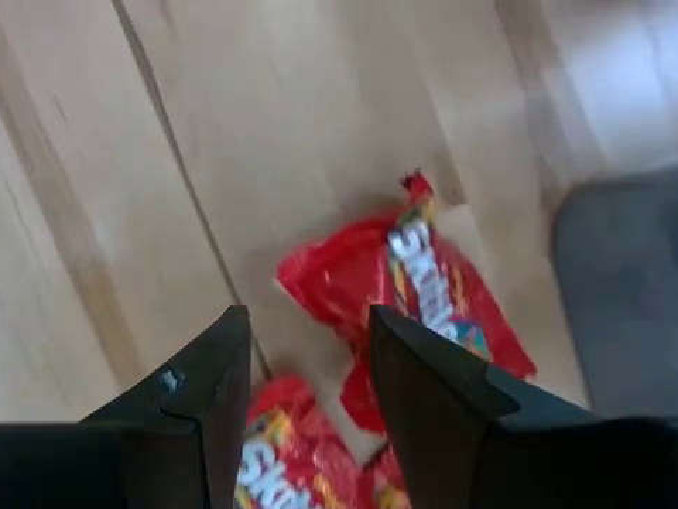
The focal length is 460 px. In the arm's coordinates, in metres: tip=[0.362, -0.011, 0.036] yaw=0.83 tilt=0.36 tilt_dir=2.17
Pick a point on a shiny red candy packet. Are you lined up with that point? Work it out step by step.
Shiny red candy packet: pixel (384, 262)
Where the gripper would land: (304, 314)
Error right in the image ≈ 0.023 m
Error up in the image ≈ 0.016 m
Image right, in the arm's axes = (cos(yaw), sin(yaw)) = (cos(0.83), sin(0.83)) = (0.675, 0.738)
Image up, in the arm's axes = (-sin(yaw), cos(yaw)) = (-0.738, 0.675)
Move = error right × image right + error up × image up = 0.023 × (0.675, 0.738) + 0.016 × (-0.738, 0.675) = (0.004, 0.028) m
Target = tip + move = (0.362, -0.011) + (0.004, 0.028) = (0.366, 0.017) m
Length of the move = √(0.004² + 0.028²) = 0.028 m
Lined up (within 0.02 m)? 0.028 ≥ 0.02, so no
